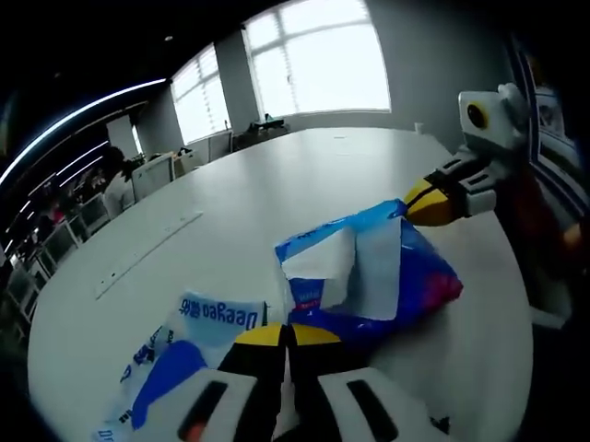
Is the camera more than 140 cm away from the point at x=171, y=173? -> No.
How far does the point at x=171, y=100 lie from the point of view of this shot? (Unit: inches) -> 126.8 in.
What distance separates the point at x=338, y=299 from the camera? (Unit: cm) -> 10.9 cm.
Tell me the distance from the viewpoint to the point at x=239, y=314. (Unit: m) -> 0.142 m.
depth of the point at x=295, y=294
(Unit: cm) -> 11.8 cm.
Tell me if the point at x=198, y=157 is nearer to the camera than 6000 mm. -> Yes.
